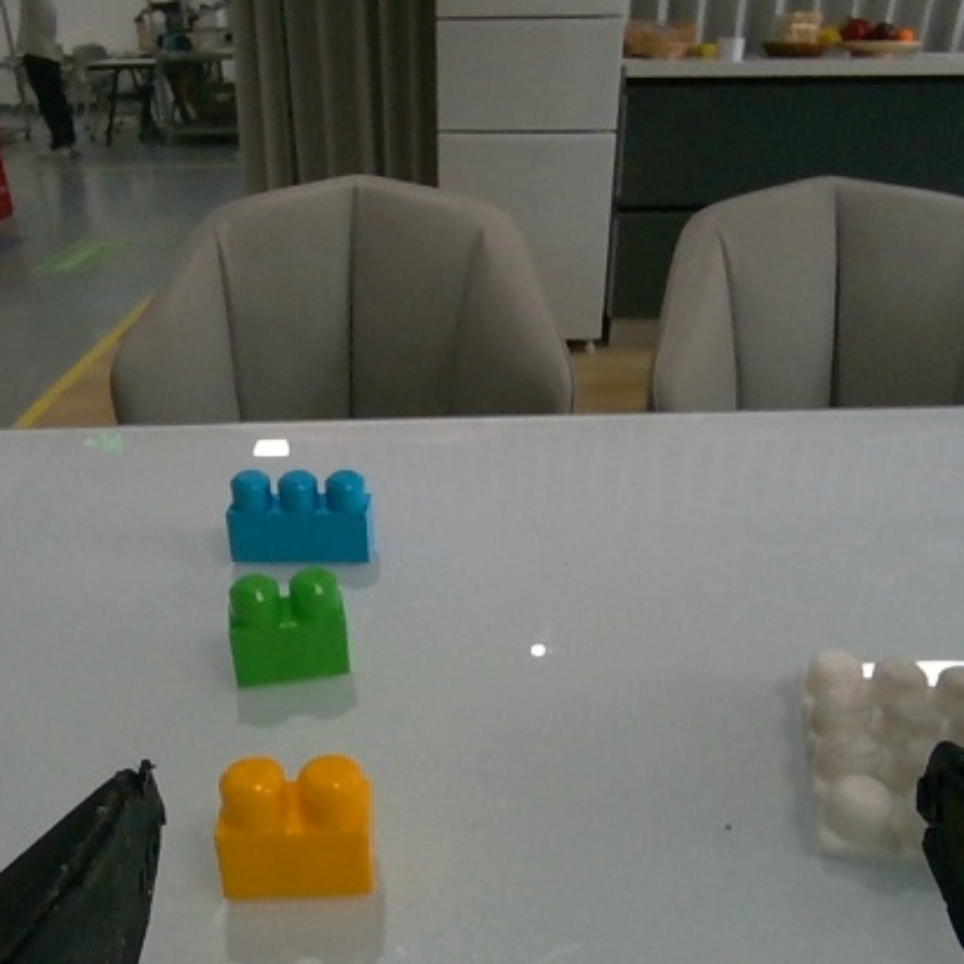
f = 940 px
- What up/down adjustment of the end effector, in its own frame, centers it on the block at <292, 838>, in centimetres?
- Move the gripper 21.8 cm down.
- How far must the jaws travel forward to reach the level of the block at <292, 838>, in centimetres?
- Close to 19.4 cm.
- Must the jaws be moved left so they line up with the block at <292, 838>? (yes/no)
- Yes
